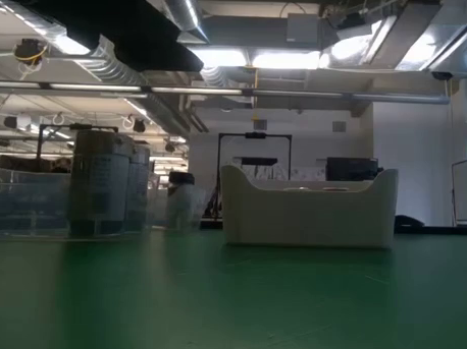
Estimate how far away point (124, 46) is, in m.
0.328
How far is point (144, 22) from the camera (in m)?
0.242
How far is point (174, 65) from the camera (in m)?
0.318
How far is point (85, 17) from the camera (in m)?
0.231
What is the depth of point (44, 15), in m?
0.280
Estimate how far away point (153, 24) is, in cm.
24.3
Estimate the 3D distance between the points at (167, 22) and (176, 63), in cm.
7.5
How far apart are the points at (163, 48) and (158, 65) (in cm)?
1.7
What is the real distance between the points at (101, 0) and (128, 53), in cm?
9.3
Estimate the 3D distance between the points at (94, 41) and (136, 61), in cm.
3.8
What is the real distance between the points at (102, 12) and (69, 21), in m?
0.023
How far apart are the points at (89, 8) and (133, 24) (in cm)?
2.9
